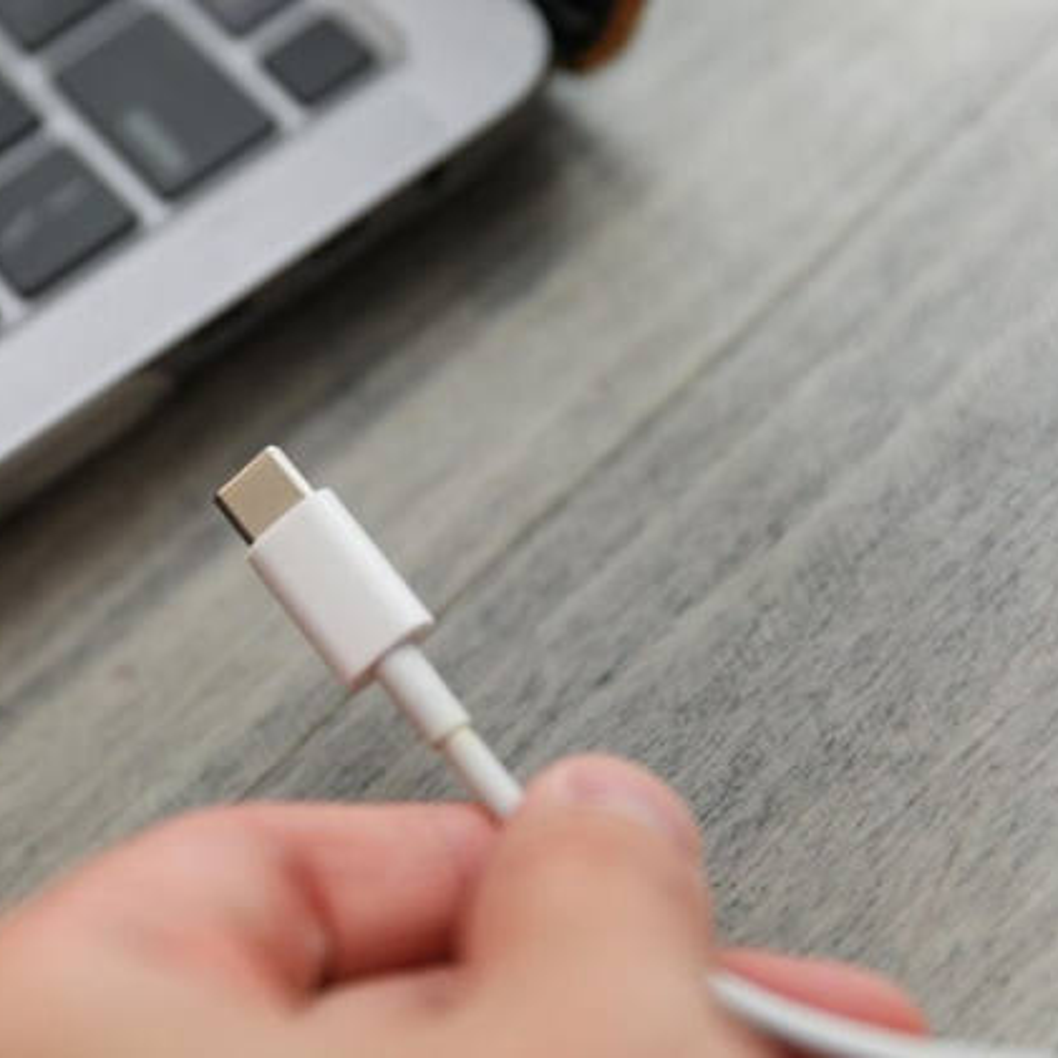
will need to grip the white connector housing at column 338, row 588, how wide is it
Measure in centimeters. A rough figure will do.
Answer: 1
